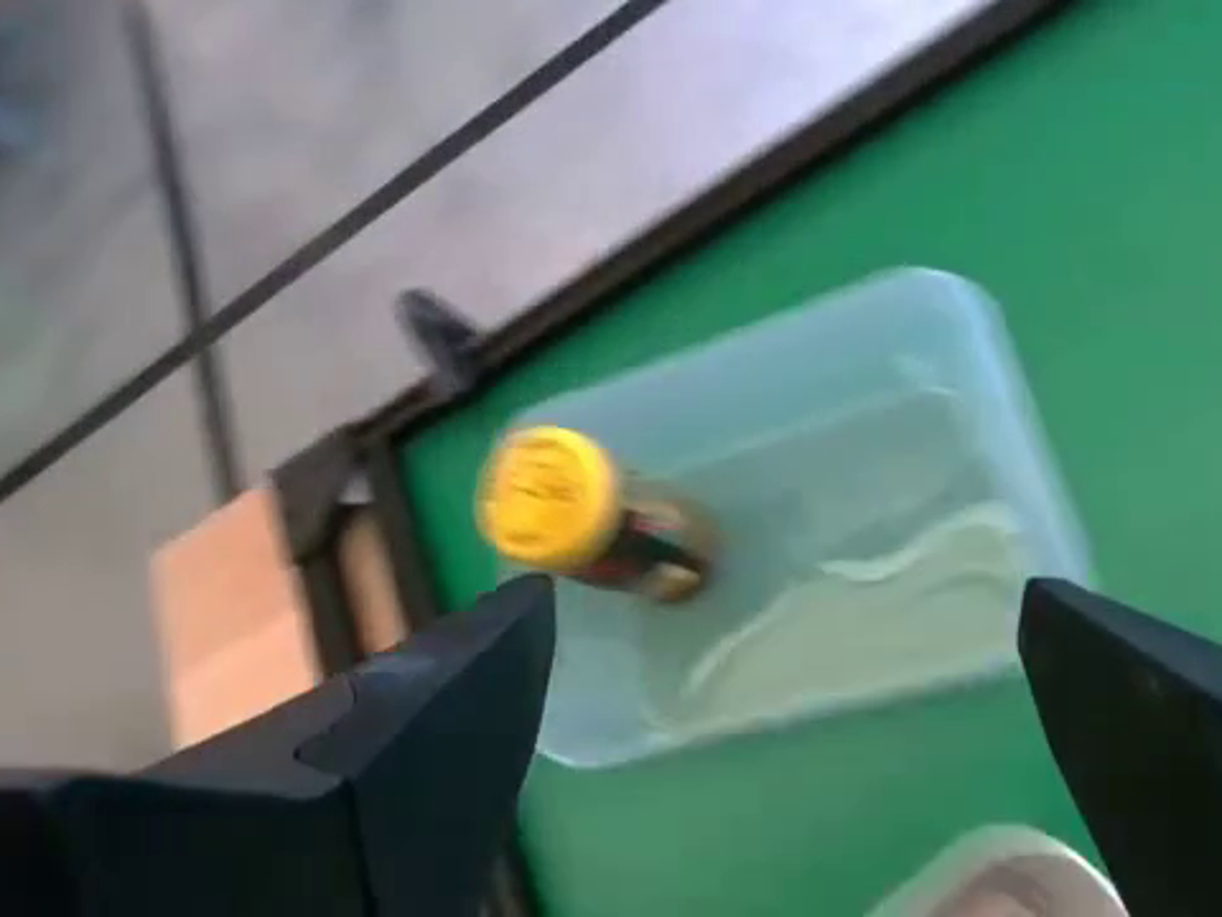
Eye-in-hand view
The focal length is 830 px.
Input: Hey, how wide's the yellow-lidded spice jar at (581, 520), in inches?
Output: 1.8 inches
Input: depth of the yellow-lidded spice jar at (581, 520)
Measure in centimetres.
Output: 28.3 centimetres
